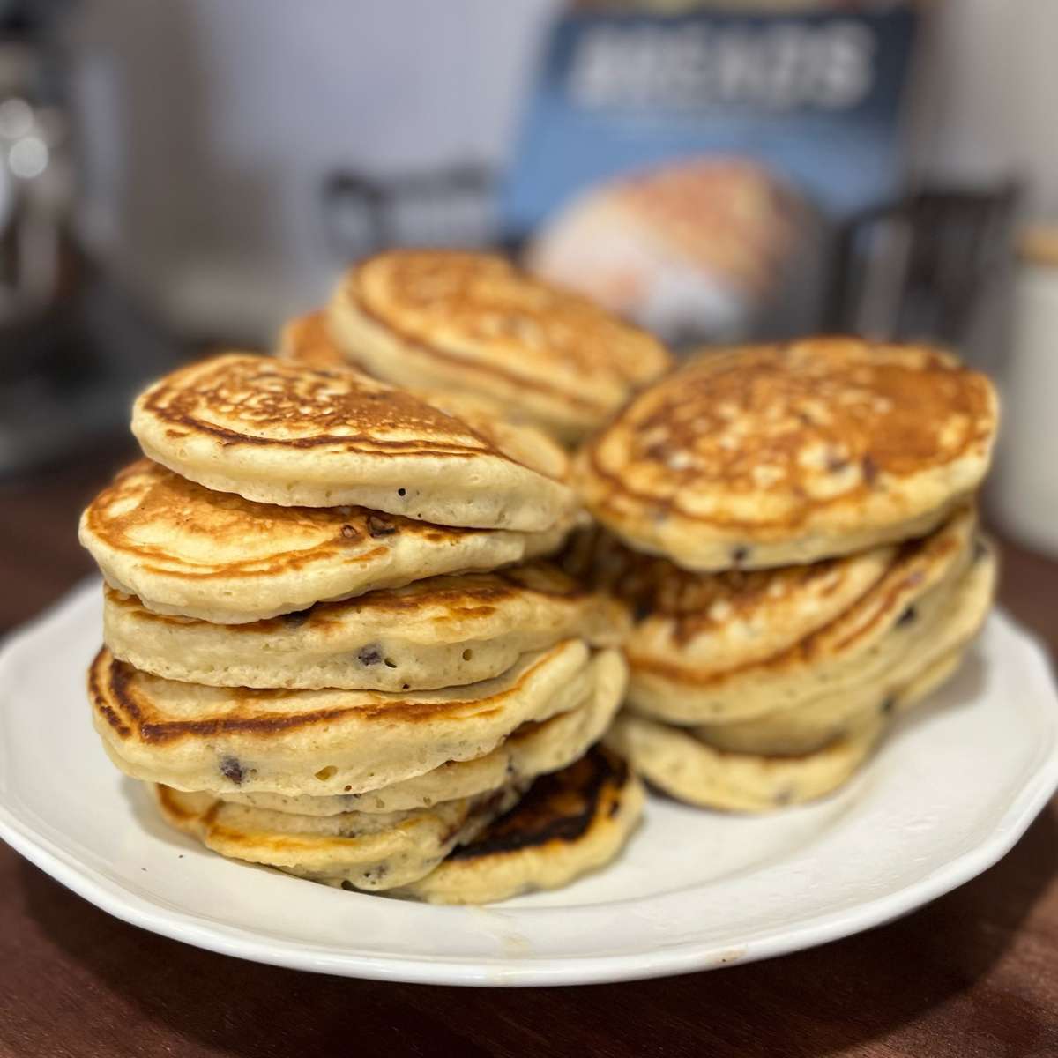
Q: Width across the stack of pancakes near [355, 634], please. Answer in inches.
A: 4.4 inches
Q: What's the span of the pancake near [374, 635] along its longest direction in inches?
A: 4.1 inches
